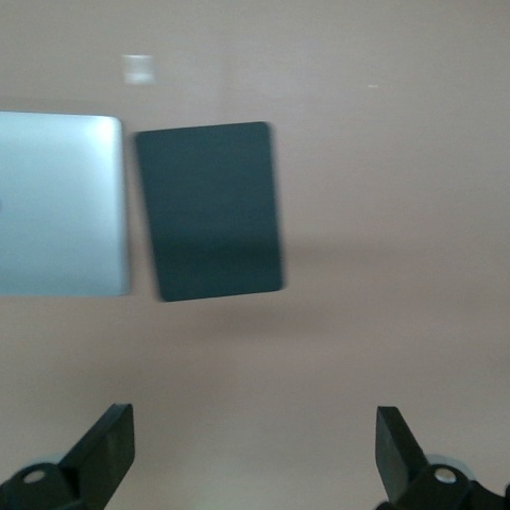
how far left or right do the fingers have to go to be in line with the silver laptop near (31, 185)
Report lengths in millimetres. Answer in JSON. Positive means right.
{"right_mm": -275}

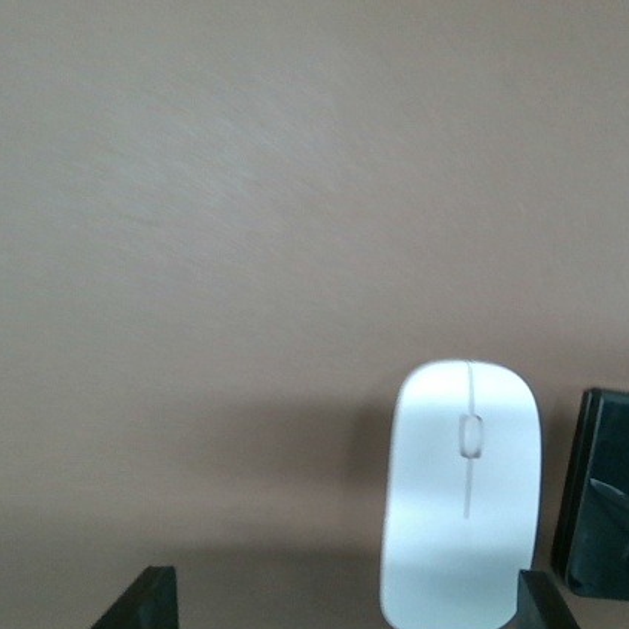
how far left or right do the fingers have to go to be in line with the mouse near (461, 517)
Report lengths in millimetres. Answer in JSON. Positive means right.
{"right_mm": 39}

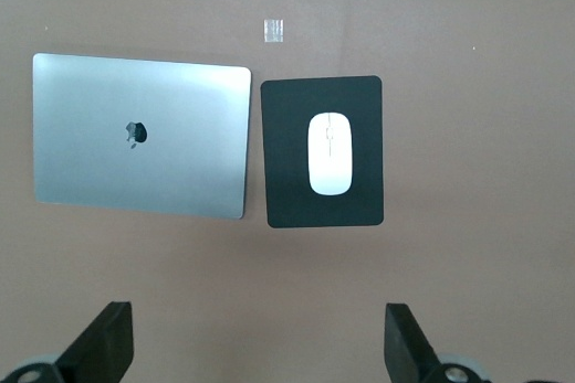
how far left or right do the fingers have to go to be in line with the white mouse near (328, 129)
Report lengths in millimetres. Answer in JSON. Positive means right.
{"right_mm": 67}

